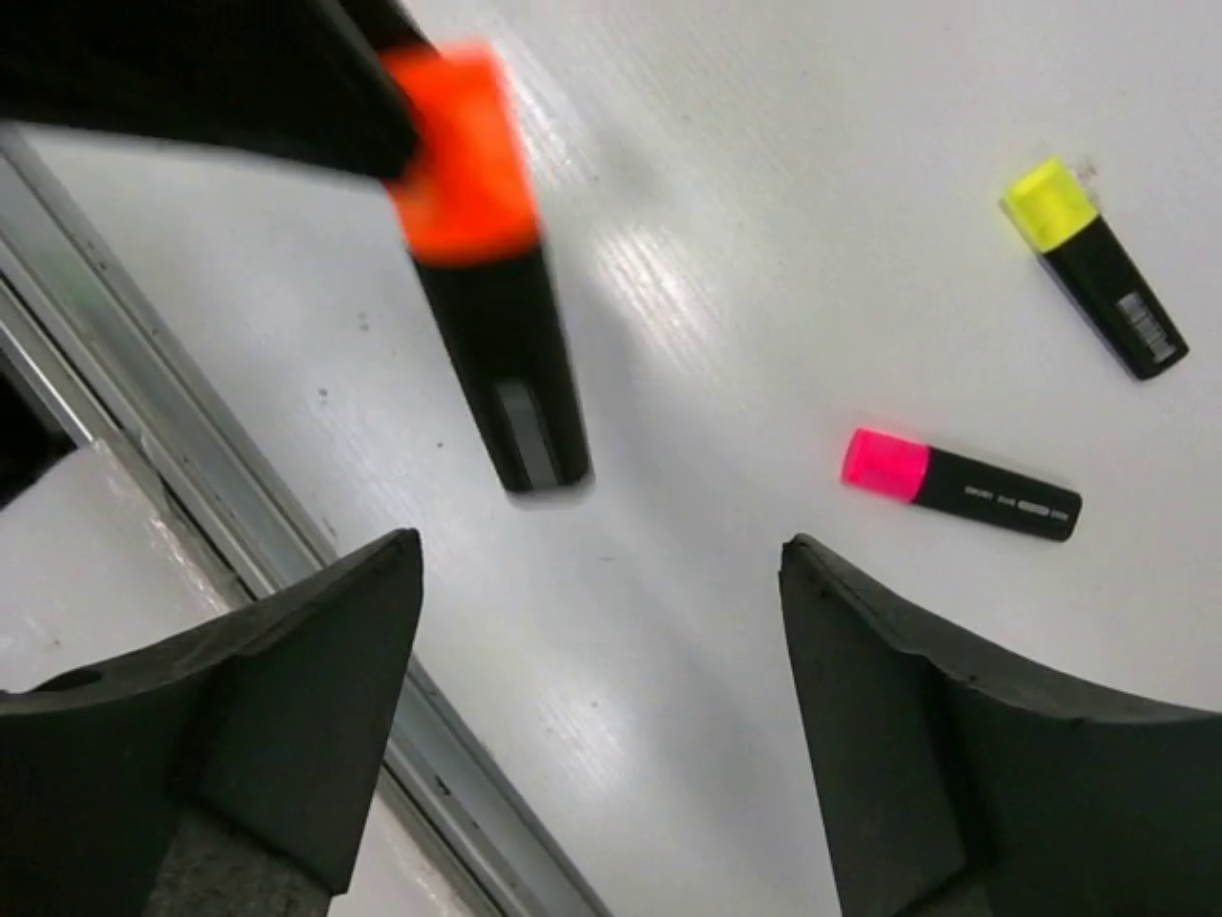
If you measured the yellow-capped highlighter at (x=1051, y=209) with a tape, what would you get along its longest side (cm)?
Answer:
10.4
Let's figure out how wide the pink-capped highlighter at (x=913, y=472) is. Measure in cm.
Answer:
2.5
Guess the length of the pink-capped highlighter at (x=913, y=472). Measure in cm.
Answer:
10.7
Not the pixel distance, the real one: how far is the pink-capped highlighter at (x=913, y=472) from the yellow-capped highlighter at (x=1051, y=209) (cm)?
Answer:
12.6
